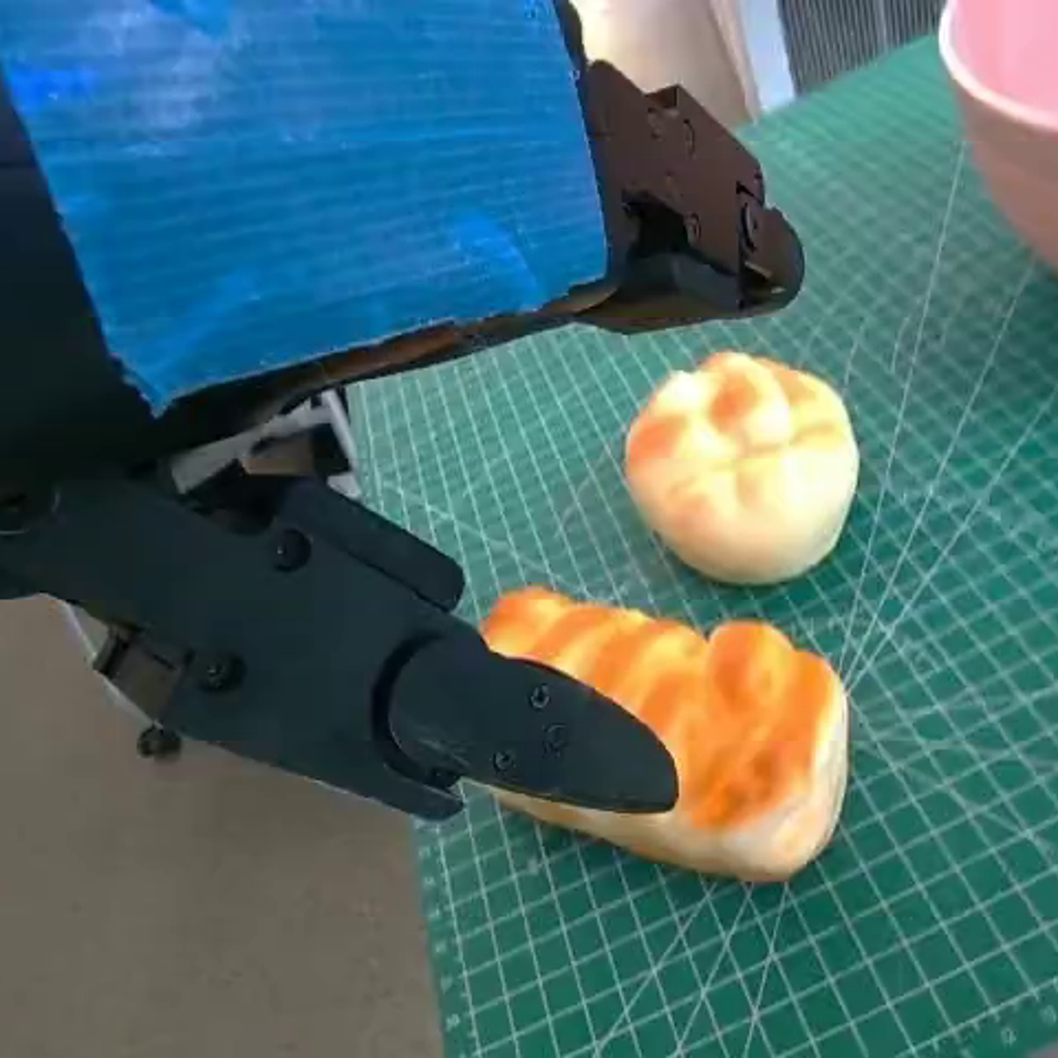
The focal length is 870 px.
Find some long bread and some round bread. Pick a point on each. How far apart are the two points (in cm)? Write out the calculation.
Long bread: pixel (686, 728), depth ≈ 19.8 cm
Round bread: pixel (743, 466), depth ≈ 25.5 cm
Gap across the image ≈ 6.8 cm
Depth gap = 25.5 − 19.8 = 5.7 cm
Total distance = √(gap across the image² + depth gap²) = √(6.8² + 5.7²) = 8.9 cm
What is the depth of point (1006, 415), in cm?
28.1
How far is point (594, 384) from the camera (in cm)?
35.8
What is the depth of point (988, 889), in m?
0.20
